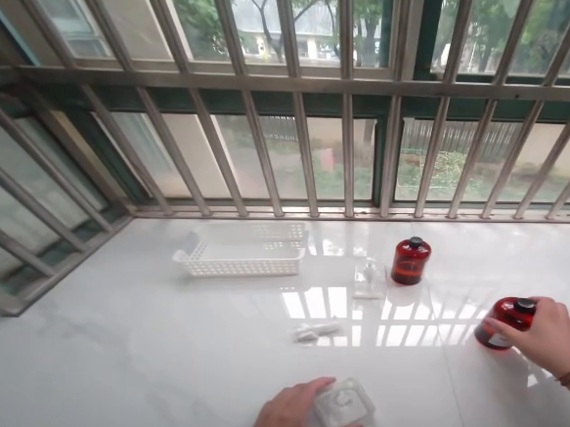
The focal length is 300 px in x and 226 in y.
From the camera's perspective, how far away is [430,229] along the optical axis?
806 millimetres

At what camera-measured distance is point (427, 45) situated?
593 millimetres

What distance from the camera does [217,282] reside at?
2.341ft

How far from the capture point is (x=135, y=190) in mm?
1036

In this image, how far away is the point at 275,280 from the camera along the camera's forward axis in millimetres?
681

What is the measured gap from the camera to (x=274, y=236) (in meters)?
0.746

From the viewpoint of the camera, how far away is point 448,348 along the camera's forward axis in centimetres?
43.4

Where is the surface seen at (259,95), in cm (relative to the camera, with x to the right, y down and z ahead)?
(-4.3, -36.3, 83.6)

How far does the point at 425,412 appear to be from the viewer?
34.6cm

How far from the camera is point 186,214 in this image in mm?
978
